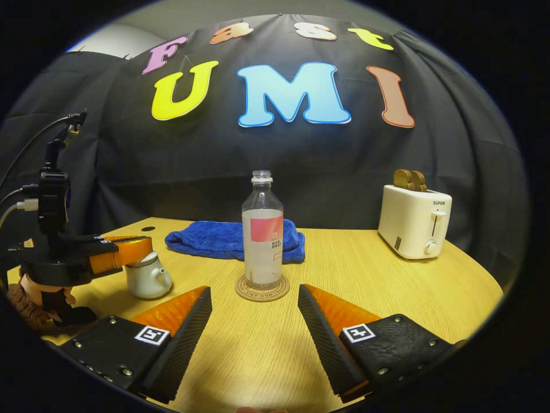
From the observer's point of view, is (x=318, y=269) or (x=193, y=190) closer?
(x=318, y=269)

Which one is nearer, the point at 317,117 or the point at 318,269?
the point at 318,269

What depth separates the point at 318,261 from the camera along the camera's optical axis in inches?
13.87

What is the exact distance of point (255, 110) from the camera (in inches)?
20.24

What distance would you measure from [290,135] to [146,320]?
22.19 inches

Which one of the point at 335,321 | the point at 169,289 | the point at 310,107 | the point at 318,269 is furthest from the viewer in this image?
the point at 310,107

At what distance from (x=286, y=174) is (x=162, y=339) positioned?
1.738 ft

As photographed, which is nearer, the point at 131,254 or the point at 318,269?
the point at 131,254

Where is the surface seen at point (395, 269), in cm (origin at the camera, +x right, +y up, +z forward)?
(23.6, -13.2, 27.9)

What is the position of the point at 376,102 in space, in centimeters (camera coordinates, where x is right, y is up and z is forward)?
(34.4, 38.2, 44.1)

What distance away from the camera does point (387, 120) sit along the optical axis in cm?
44.7

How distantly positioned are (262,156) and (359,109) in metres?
0.365

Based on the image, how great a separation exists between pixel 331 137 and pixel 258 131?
223 mm

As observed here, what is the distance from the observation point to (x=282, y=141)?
1.715ft

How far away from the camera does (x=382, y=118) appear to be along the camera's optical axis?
1.473 ft

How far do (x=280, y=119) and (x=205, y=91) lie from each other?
32.5 cm

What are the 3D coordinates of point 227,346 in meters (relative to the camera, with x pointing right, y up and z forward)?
(-0.046, -0.174, 0.140)

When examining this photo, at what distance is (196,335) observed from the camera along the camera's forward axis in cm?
8.2

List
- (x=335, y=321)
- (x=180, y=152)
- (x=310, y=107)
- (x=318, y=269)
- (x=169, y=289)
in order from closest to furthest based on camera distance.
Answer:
(x=335, y=321) → (x=169, y=289) → (x=318, y=269) → (x=310, y=107) → (x=180, y=152)

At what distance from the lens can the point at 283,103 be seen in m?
0.496

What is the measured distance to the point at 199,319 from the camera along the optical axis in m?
0.093

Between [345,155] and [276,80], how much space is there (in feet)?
1.202

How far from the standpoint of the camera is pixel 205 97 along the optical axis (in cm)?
53.4
